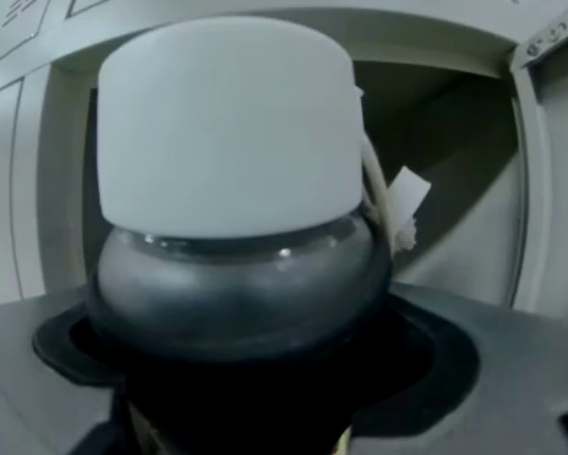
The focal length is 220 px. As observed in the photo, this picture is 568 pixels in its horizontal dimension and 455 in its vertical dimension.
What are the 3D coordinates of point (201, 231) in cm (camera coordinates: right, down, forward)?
(-2.7, 0.2, 6.8)

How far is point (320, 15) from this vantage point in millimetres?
57

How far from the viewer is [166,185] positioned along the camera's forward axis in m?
0.06

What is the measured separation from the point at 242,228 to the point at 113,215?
57 millimetres

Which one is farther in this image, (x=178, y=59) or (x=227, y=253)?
(x=227, y=253)

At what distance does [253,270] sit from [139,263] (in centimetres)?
4.6

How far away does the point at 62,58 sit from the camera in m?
0.05

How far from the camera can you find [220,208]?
67mm

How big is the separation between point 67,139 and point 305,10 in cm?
13.0

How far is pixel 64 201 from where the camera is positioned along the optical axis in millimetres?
79

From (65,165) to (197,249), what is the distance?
0.09 m

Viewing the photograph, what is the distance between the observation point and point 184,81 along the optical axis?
5.1 centimetres

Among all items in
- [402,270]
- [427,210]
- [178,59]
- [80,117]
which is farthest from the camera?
[402,270]

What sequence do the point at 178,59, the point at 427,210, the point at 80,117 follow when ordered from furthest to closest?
the point at 427,210 > the point at 80,117 > the point at 178,59

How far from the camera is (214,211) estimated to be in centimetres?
6.7

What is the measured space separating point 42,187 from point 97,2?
3.91 inches

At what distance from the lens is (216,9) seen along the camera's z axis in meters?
0.05

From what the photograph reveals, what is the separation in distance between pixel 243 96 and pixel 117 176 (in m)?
0.06

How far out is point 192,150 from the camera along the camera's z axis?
59mm

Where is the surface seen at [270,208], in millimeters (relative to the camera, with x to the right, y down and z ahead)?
(-4, -6, 71)

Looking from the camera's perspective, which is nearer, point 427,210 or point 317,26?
point 317,26

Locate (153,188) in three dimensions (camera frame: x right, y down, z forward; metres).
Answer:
(-0.044, -0.012, 0.064)
